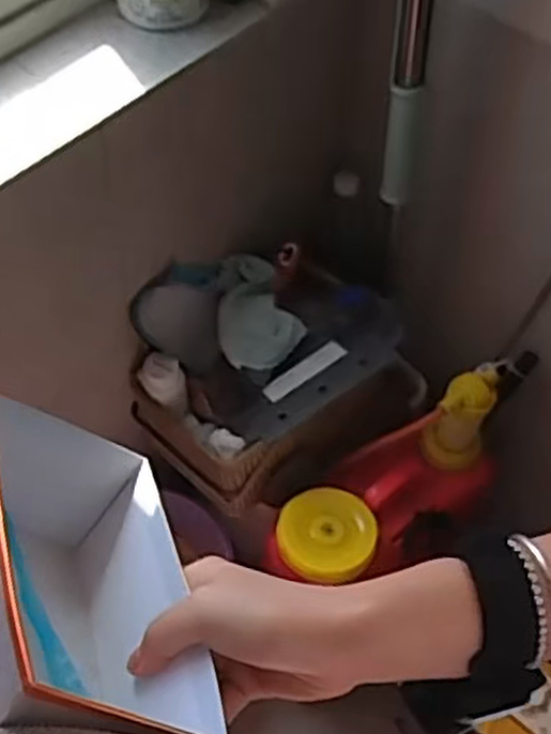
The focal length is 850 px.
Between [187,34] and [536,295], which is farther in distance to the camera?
[536,295]

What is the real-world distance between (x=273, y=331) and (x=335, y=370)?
0.091 m

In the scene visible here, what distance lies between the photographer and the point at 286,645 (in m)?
0.340

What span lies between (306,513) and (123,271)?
36.5 cm

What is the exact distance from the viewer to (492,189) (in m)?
1.060

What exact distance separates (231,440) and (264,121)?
362 millimetres

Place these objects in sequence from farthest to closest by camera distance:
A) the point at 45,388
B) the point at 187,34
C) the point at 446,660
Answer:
the point at 45,388, the point at 187,34, the point at 446,660

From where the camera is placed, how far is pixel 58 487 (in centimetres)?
44.1

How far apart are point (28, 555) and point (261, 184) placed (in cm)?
74.6

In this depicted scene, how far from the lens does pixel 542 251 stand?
1.065m

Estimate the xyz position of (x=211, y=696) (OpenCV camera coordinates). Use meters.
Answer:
(-0.027, 0.143, 0.349)

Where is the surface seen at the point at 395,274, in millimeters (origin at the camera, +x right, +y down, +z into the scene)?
(156, -113, 1220)

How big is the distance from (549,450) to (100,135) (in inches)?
28.01

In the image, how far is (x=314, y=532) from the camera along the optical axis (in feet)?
3.443

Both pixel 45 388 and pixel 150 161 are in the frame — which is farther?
pixel 45 388

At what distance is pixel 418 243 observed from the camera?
3.838ft

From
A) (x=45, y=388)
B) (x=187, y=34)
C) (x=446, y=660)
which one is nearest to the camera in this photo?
(x=446, y=660)

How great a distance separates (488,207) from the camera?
3.542 ft

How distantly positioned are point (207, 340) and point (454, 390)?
0.315 meters

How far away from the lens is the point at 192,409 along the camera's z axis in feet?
3.760

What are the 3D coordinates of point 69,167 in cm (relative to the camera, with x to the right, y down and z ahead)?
(-21.1, -19.4, 90.3)

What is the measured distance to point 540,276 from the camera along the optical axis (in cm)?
107.9
